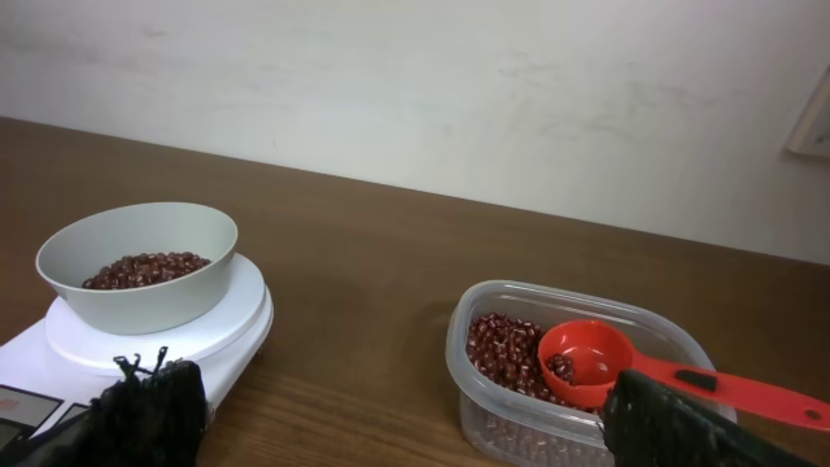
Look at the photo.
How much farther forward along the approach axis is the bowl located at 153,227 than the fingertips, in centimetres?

Approx. 23.9 centimetres

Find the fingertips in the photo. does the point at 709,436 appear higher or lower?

Lower

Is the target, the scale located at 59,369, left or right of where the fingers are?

Left

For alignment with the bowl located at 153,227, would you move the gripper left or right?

Left

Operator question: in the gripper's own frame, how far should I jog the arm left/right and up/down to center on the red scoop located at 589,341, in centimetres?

12.5 centimetres right, then 12.3 centimetres down

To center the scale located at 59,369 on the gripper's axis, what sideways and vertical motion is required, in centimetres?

22.7 centimetres left, then 12.0 centimetres down

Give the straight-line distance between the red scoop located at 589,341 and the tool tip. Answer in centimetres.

Approx. 24.3 centimetres

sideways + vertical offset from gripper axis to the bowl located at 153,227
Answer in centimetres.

21.2 centimetres left, then 6.7 centimetres down

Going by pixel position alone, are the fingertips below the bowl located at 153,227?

Yes

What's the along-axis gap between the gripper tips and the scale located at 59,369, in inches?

Approx. 5.3 inches

